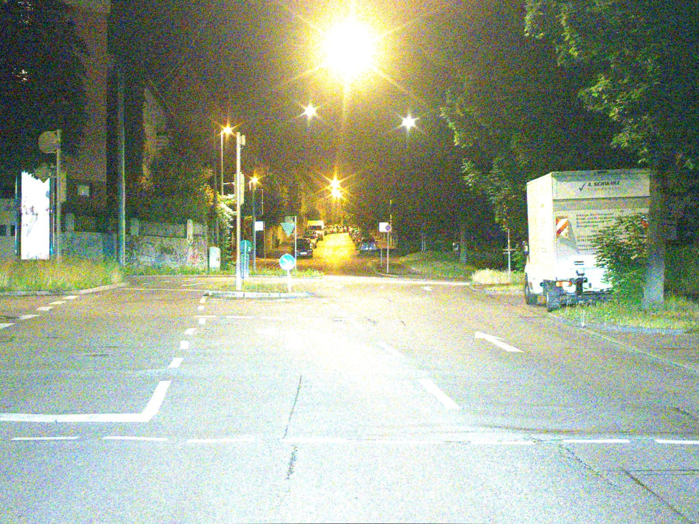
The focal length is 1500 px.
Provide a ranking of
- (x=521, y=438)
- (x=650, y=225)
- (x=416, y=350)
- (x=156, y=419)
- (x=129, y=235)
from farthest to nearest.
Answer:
(x=129, y=235)
(x=650, y=225)
(x=416, y=350)
(x=156, y=419)
(x=521, y=438)

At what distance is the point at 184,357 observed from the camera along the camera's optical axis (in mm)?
19137

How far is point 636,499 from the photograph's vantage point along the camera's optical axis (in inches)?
357

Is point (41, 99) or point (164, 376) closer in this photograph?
point (164, 376)

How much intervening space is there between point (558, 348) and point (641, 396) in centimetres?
702

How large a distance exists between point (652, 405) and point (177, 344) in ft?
29.4

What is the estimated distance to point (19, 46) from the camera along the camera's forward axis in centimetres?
4980

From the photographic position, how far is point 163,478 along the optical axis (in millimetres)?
9750

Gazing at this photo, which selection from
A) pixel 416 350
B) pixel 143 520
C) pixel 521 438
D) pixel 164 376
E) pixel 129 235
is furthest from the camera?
pixel 129 235

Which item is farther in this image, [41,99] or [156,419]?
[41,99]

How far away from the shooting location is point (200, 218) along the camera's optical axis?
240 feet

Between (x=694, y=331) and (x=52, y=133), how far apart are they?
99.2ft

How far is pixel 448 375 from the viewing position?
17421mm

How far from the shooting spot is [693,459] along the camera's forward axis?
35.5 ft

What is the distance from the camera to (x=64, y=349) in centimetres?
2028

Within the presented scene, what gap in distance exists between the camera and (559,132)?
42752 millimetres

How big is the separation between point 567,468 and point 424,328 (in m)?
16.5

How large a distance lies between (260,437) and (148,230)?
194 feet

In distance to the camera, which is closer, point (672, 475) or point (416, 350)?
point (672, 475)

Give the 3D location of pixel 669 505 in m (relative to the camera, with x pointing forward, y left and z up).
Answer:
(8.90, -1.91, -1.44)

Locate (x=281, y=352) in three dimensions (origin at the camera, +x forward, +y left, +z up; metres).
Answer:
(20.33, 0.92, -1.22)

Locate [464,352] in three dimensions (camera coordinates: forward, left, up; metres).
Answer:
(21.03, -1.61, -1.27)

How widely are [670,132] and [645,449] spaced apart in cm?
1811
